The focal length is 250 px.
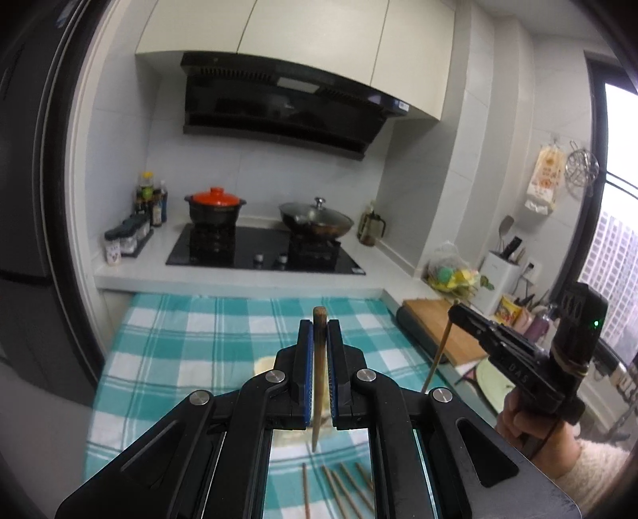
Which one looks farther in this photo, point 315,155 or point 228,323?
point 315,155

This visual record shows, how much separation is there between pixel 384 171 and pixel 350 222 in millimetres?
491

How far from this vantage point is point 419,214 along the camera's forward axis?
1010mm

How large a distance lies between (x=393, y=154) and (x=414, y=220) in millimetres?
413

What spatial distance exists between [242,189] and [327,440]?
3.542 feet

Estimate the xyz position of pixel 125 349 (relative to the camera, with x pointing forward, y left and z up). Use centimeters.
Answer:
(42.2, 44.7, -19.8)

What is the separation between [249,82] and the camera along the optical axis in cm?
71.4

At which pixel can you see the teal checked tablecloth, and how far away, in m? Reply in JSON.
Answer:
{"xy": [191, 339], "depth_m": 0.525}

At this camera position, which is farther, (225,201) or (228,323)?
(225,201)

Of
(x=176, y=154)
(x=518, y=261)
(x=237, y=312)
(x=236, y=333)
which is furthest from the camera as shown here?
(x=176, y=154)

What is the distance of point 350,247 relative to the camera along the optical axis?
3.955 ft

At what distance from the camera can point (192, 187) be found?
1.024 metres

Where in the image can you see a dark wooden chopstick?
(318, 383)

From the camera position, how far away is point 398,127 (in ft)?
3.689

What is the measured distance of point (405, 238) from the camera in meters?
1.098

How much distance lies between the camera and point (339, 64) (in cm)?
64.4

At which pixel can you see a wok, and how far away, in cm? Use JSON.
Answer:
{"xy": [316, 220], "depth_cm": 90.3}

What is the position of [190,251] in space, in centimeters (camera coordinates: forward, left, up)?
(79.3, 45.1, 4.5)

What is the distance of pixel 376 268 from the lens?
104.0cm

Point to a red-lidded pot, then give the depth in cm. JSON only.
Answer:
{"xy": [215, 205], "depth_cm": 78.7}

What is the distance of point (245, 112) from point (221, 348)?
0.863 meters
